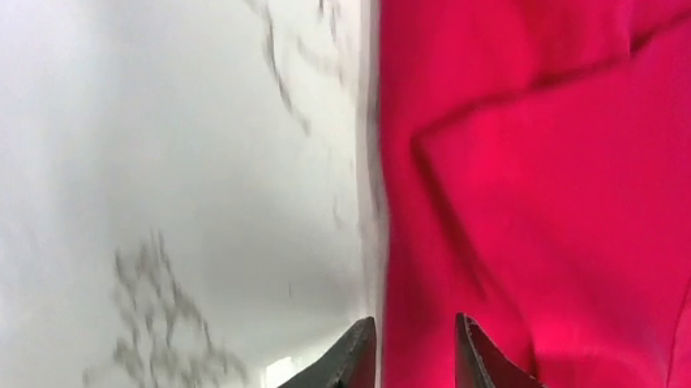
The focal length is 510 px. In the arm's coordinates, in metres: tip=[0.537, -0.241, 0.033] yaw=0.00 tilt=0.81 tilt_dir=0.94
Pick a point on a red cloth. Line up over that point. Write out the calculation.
Red cloth: at (597, 112)
Going straight down, the gripper lands at: (391, 316)
Offset right in the picture ≈ 0.079 m
Offset up in the picture ≈ 0.062 m
Picture right, in the arm's axes = (cos(yaw), sin(yaw)) = (cos(0.00), sin(0.00)) = (1.000, 0.000)
Picture up, in the arm's axes = (-sin(yaw), cos(yaw)) = (0.000, 1.000)
Move = offset right × picture right + offset up × picture up = 0.079 × (1.000, 0.000) + 0.062 × (0.000, 1.000) = (0.079, 0.062) m
Target = tip + move = (0.537, -0.241) + (0.079, 0.062) = (0.616, -0.179) m
Distance to move = √(0.079² + 0.062²) = 0.100 m
Lined up to begin with (within 0.02 m)? 0.100 ≥ 0.02, so no
